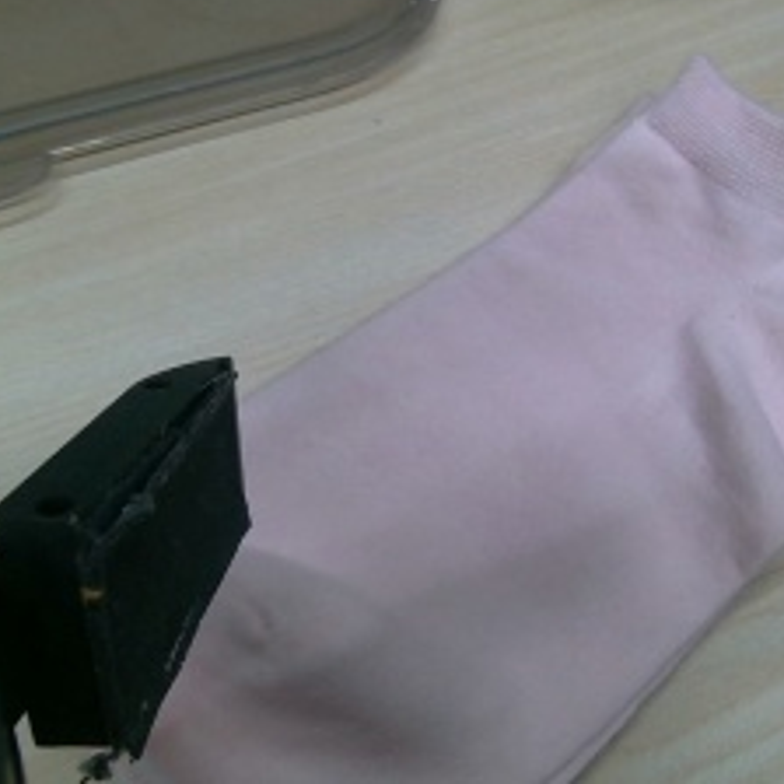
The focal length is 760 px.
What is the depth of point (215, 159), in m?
0.163
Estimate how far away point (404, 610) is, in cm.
13.2
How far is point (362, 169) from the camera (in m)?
0.166
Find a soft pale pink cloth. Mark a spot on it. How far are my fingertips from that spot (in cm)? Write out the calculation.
Where the fingertips would meet: at (533, 415), depth ≈ 11.4 cm
Soft pale pink cloth: at (537, 460), depth ≈ 14.6 cm
Forward = object depth - fingertip depth = 14.6 - 11.4 = 3.2 cm
Right of the fingertips ≈ 0.3 cm
Down from the fingertips ≈ 1.1 cm
Distance = √(forward² + right² + down²) = √(3.2² + 0.3² + 1.1²) = 3.4 cm
